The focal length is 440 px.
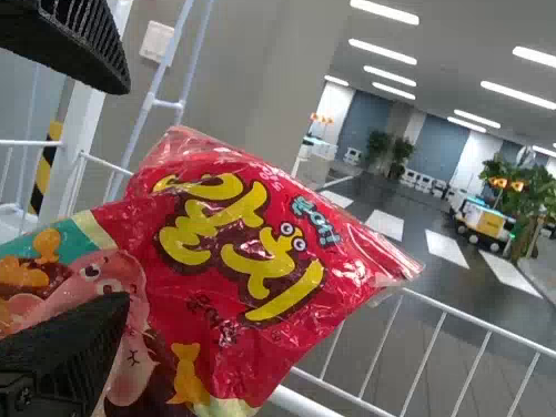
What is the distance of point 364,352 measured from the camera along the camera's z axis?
801 millimetres

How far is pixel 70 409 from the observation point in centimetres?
13.2

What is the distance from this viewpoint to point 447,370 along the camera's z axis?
82.4 centimetres

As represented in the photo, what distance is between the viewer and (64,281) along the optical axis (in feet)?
0.607

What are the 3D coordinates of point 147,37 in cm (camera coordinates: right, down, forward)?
(-42.5, -55.9, 141.3)

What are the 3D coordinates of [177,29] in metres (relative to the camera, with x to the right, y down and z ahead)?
(-0.256, -0.456, 1.099)

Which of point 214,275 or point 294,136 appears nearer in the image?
point 214,275

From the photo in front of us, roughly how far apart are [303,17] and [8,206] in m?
1.192

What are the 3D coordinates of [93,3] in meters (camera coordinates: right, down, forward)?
(-0.062, -0.069, 0.147)

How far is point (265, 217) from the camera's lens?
0.197m

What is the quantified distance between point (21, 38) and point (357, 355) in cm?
75.1

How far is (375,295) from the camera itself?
0.210 meters

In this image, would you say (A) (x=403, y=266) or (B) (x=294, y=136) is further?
(B) (x=294, y=136)

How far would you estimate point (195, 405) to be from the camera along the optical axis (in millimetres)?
178

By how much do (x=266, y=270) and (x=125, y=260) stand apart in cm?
6.0

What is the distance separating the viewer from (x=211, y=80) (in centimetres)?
137.3

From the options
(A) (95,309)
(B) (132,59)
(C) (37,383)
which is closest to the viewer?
(C) (37,383)

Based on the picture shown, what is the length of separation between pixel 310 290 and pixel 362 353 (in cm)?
65.5

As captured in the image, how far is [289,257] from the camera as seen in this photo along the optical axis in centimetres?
19.4

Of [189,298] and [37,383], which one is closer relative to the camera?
[37,383]

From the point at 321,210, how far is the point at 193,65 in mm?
1122

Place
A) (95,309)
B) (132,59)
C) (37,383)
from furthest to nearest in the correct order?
1. (132,59)
2. (95,309)
3. (37,383)

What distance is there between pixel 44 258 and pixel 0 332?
32 millimetres
